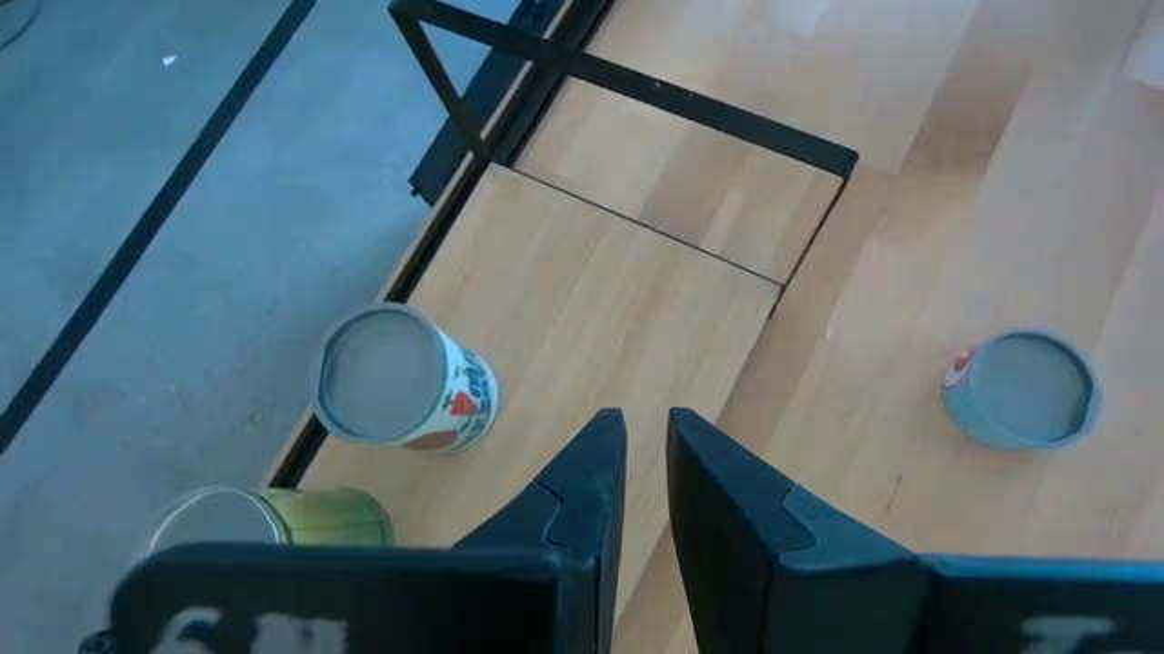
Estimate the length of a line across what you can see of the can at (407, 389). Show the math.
Actual size ≈ 6.1 cm
Opposite edges: (399, 445), (419, 312)
Apparent size = √((419 − 399)² + (445 − 312)²) = 134 px
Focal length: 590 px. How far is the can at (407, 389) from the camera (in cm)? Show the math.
Depth = focal length × actual size / apparent size = 590 × 6.1 / 134 = 26.9 cm
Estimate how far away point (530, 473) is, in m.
0.325
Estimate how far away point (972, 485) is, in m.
0.333
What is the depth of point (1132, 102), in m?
0.378
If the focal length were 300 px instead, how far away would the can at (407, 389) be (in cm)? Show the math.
Depth = focal length × actual size / apparent size = 300 × 6.1 / 134 = 13.7 cm
